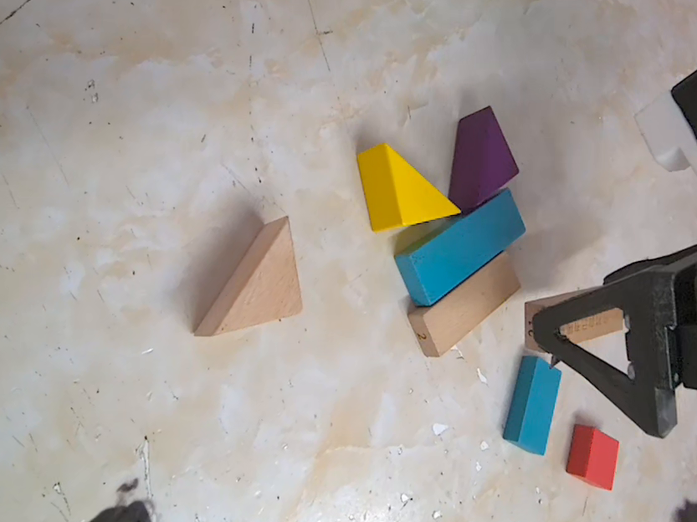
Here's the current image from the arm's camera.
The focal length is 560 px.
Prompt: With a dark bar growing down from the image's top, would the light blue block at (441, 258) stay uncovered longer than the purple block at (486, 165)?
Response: Yes

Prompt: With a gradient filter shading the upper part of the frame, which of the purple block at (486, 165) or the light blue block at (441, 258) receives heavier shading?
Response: The purple block

